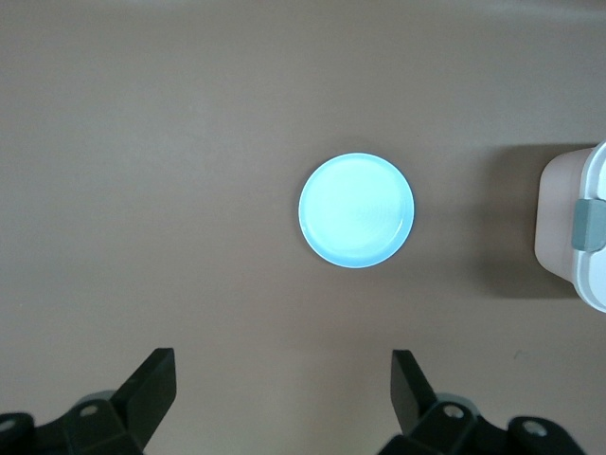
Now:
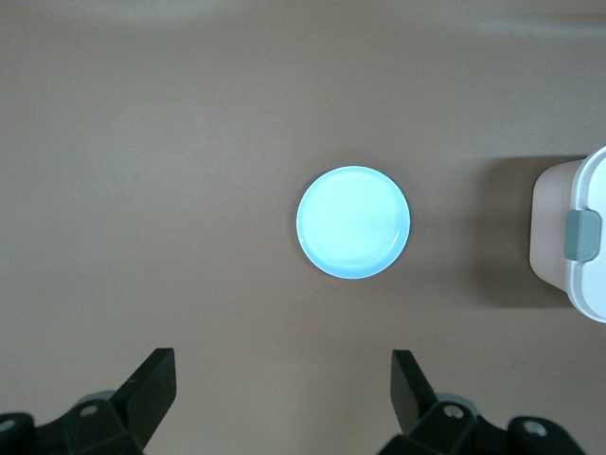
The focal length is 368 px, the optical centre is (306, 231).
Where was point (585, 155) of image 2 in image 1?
[595, 144]
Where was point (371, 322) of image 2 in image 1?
[373, 312]
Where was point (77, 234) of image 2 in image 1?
[75, 221]
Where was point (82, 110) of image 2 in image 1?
[80, 94]
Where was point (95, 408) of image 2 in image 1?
on the gripper
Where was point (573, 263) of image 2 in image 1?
[580, 254]
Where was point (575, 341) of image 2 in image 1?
[578, 332]
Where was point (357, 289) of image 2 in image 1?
[359, 278]
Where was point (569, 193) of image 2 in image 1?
[578, 182]
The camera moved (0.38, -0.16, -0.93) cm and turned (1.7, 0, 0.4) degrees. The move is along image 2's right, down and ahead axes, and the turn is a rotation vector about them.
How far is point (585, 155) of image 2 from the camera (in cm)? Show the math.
Same point in image 1: (595, 144)
Lens distortion: small
Corrected for the turn = (595, 144) rotated by (-1.7, 0, -0.4) degrees = (593, 153)
Shift in x = 593 − 585 = 8 px, too small to triangulate
Estimated depth ≈ 60.2 cm
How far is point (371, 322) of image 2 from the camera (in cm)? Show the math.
Same point in image 1: (373, 312)
Lens distortion: small
Corrected for the turn = (373, 312) rotated by (-1.7, 0, -0.4) degrees = (374, 323)
Shift in x = 374 − 371 = 3 px, too small to triangulate
Estimated depth ≈ 64.2 cm
